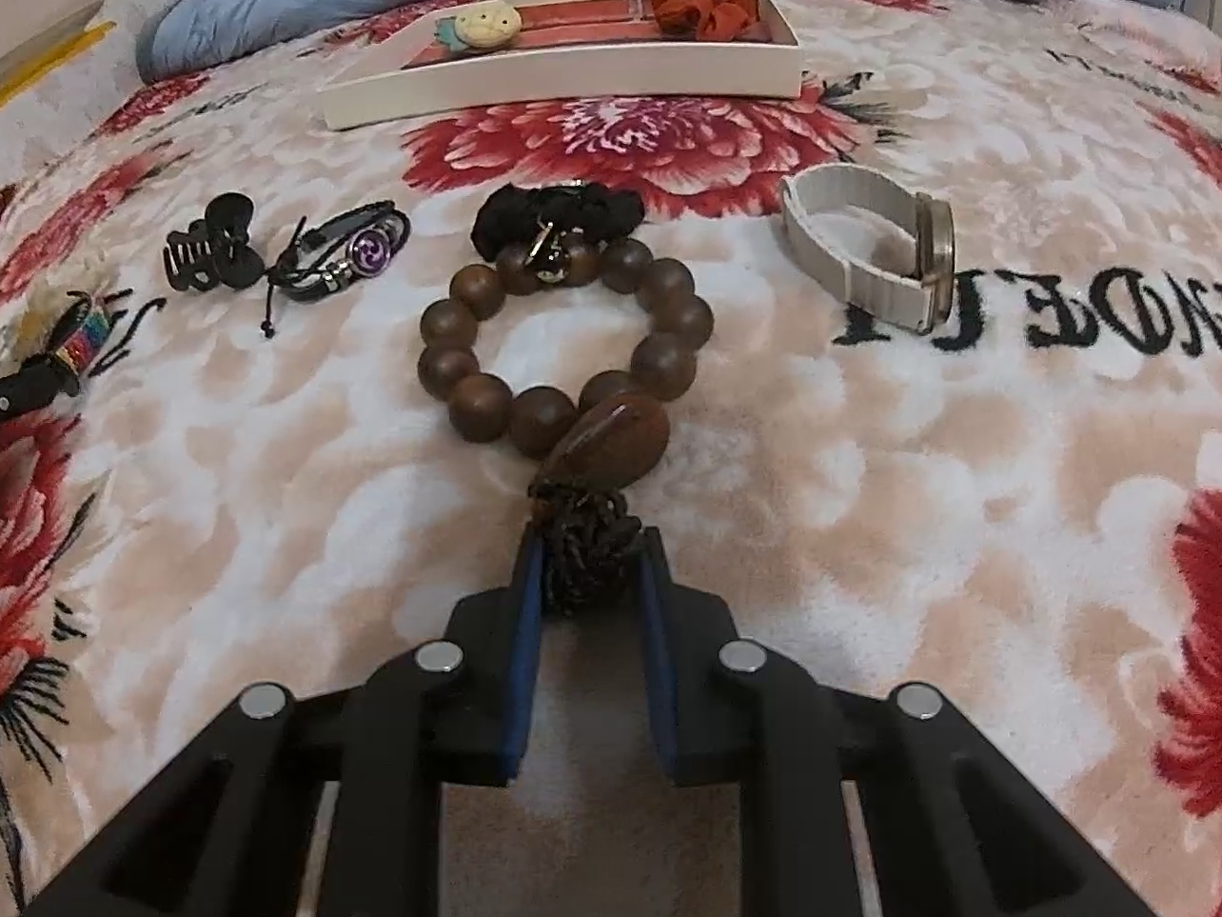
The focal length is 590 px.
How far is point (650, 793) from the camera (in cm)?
8.9
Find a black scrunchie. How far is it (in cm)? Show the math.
Position in the image: (514, 212)
Edges: (473, 227), (641, 199)
Size in pixels = sqrt((641 - 473)^2 + (227 - 199)^2) = 170 px
Actual size: about 6.6 cm
Depth = focal length * actual size / size in pixels = 590 * 6.6 / 170 = 22.9 cm
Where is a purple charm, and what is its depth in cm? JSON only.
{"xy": [371, 255], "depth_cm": 23.2}
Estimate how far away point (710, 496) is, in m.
0.136
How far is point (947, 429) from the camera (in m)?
0.144
